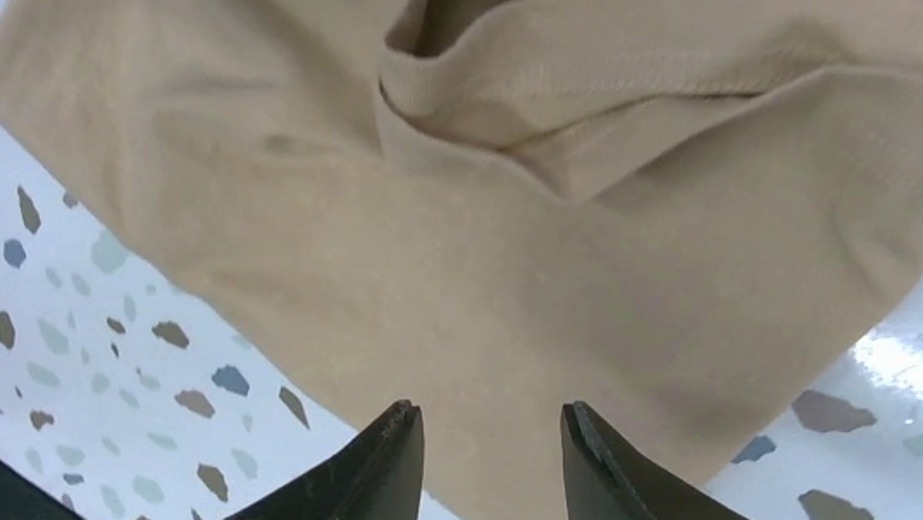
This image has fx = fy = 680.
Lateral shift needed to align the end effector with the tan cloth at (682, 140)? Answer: Estimate: 0.042 m to the right.
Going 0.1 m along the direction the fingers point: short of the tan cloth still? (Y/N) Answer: N
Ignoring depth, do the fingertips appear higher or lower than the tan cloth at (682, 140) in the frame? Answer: The fingertips are lower in the frame.
